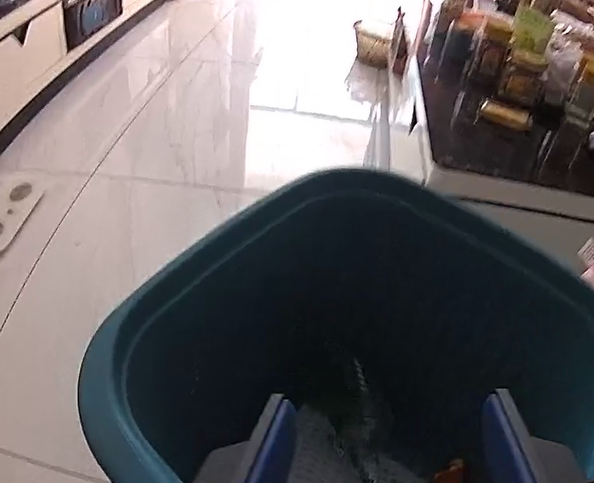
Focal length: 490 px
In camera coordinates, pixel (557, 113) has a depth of 35 in.
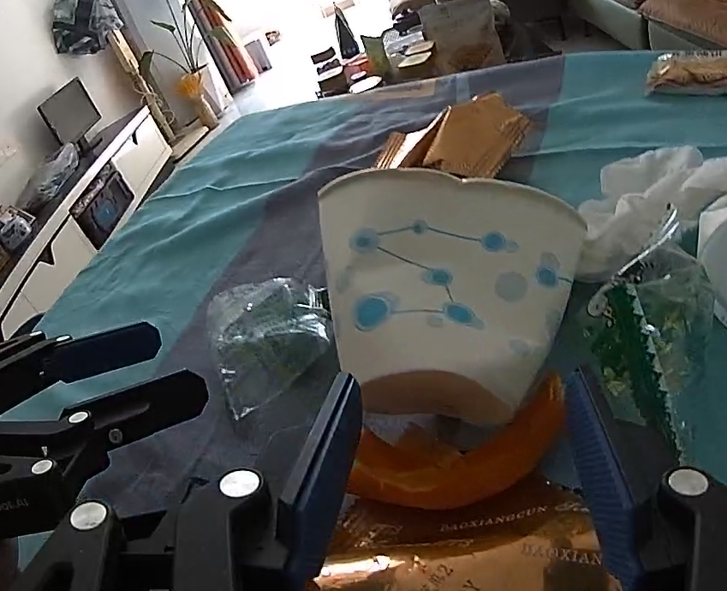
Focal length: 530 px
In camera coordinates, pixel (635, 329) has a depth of 5 in.
